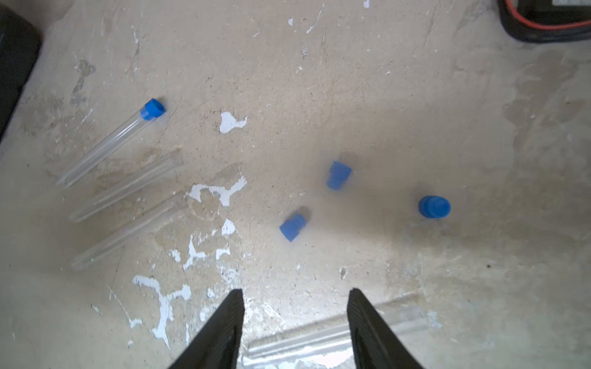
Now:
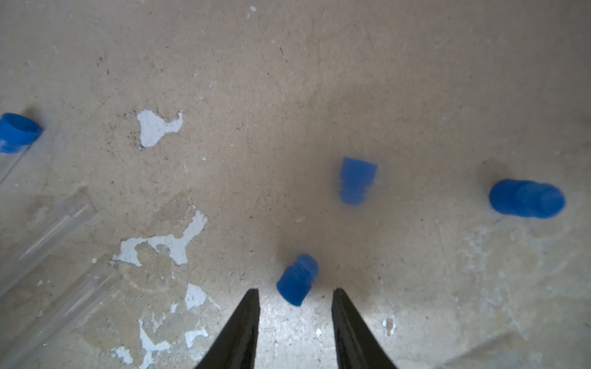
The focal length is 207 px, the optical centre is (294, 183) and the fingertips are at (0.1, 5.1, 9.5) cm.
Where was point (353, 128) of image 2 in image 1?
[344, 147]
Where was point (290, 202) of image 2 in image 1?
[298, 182]
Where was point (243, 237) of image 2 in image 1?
[266, 197]
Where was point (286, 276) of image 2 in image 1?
[286, 225]
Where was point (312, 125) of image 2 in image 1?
[320, 140]
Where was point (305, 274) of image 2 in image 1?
[298, 225]
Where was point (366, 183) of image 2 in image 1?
[344, 178]
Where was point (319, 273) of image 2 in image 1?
[306, 228]
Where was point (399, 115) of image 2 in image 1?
[372, 144]
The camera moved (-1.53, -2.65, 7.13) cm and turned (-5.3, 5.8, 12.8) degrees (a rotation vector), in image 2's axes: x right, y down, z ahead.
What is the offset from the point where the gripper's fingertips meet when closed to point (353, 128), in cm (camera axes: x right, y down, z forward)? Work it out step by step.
Same point in image 1: (344, 147)
Lens distortion: small
With the camera's turn undone = (344, 147) rotated by (5.3, -5.8, -12.8) degrees = (312, 120)
Parallax in x = 312 - 353 = -41 px
Pixels from centre = 312 - 294 = 18 px
Depth = (focal length * move right - pixels from centre * move ahead) / parallax = (207 * (-1.53) - 18 * 7.13) / (-41) = (-316.71 - 128.34) / (-41) = -445.05 / (-41) = 10.9 cm
Right of the camera ~ 3.1 cm
Down from the camera ~ -2.7 cm
From the fingertips = (right, down, depth) - fingertips = (3.1, -2.7, 10.9) - (0.1, 5.1, 9.5) = (3.0, -7.8, 1.4) cm
Between the fingers? no
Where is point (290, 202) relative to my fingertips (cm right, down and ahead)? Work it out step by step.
Same point in image 1: (298, 182)
Lens distortion: small
With the camera's turn undone = (298, 182) rotated by (5.3, -5.8, -12.8) degrees = (275, 164)
Parallax in y = 164 - 202 = -38 px
Pixels from centre = 164 - 183 = -19 px
Depth = (focal length * move down - pixels from centre * move ahead) / parallax = (207 * (-2.65) - (-19) * 7.13) / (-38) = (-548.55 - (-135.47)) / (-38) = -413.08 / (-38) = 10.9 cm
Right of the camera = (x - centre x) * depth / focal length = (290 - 294) * 10.9 / 207 = -0.2 cm
Down from the camera = (y - centre y) * depth / focal length = (202 - 183) * 10.9 / 207 = 1.0 cm
From the fingertips = (right, down, depth) - fingertips = (-0.2, 1.0, 10.9) - (0.1, 5.1, 9.5) = (-0.3, -4.1, 1.4) cm
Between the fingers? no
